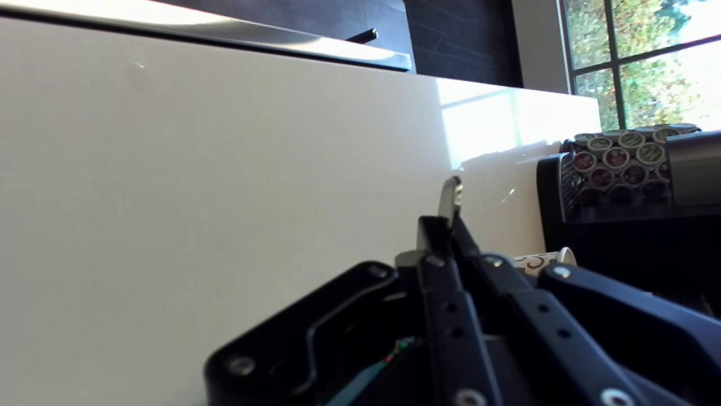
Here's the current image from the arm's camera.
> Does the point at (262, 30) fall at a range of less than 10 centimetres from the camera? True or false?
false
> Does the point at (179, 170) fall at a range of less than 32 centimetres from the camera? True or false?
true
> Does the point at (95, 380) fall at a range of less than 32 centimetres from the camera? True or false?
true
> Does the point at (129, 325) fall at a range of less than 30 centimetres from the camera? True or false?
true
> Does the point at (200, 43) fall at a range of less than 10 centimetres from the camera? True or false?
false
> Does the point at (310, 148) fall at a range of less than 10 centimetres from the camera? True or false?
false
